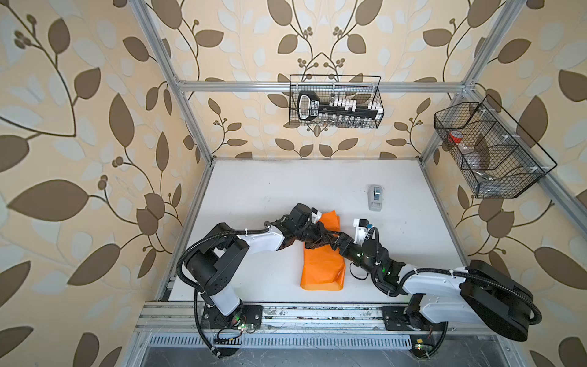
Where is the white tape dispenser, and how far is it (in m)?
(375, 191), 1.026 m
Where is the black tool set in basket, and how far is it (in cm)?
(309, 105), 84.9 cm
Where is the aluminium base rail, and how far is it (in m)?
(148, 317), 0.767 m
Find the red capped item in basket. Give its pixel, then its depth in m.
(456, 135), 0.888 m
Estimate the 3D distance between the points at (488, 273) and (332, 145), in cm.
85.8
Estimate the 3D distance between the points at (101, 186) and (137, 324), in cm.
48.3
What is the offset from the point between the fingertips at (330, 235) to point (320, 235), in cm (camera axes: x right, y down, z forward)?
-4.0, -1.5, -6.4
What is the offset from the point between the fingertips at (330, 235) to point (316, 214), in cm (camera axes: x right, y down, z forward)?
-4.7, -7.1, 3.4
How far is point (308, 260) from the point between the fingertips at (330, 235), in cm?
12.0
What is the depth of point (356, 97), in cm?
95.9
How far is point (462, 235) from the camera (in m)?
0.978
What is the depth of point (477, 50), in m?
0.837
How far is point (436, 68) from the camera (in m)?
0.887
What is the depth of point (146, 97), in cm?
79.0
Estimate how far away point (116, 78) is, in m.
0.670
